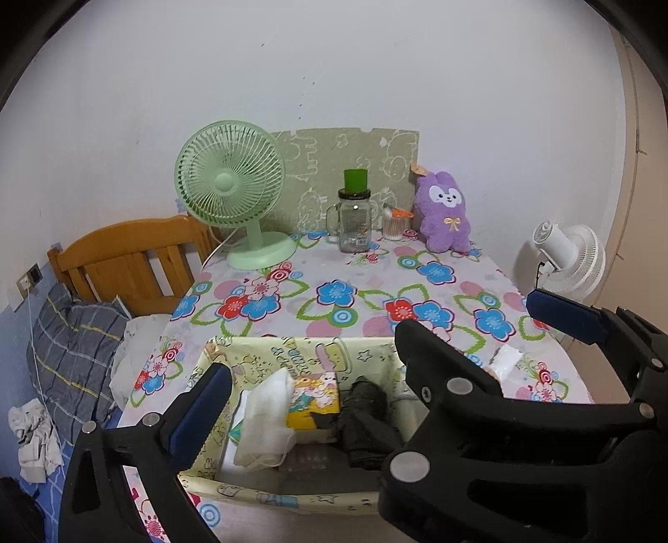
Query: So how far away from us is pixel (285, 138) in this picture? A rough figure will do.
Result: roughly 22in
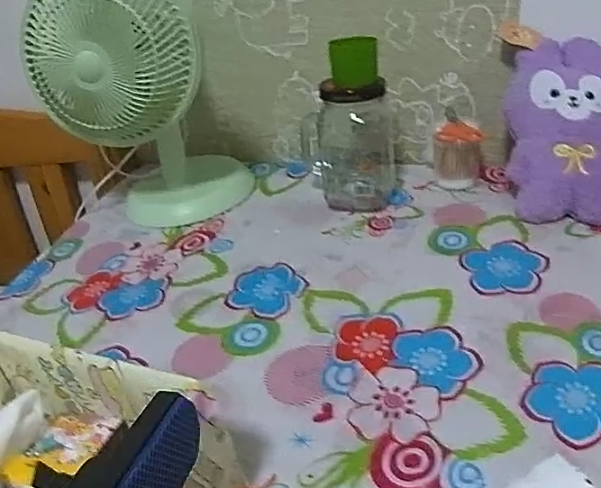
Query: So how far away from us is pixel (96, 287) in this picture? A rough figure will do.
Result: roughly 22in
